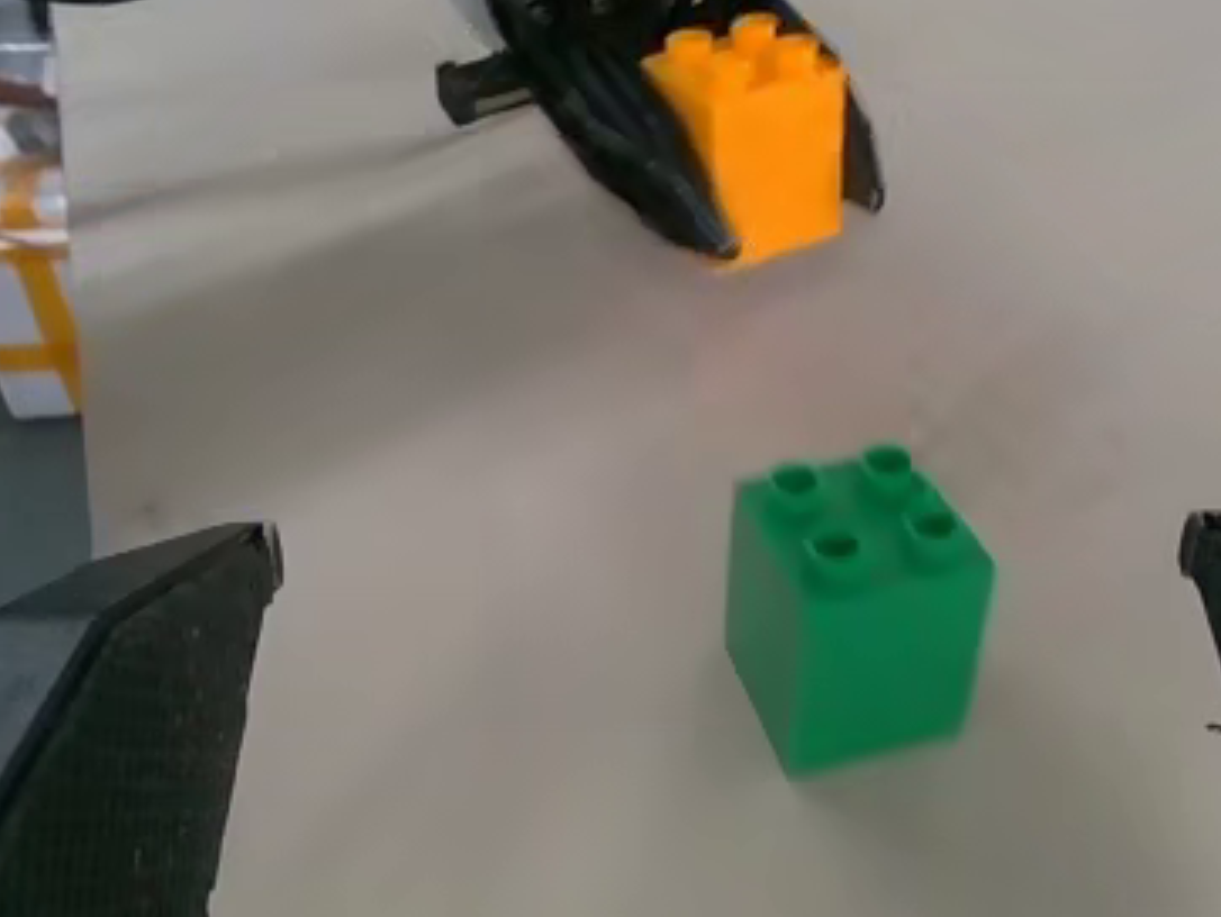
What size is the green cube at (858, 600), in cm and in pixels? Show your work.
Actual span ≈ 4.7 cm
Opposite edges: (822, 464), (899, 751)
Span in pixels = √((899 - 822)² + (751 - 464)²) = 297 px
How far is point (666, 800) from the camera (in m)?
0.204
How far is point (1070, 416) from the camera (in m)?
0.283
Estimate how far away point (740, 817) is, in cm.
20.1
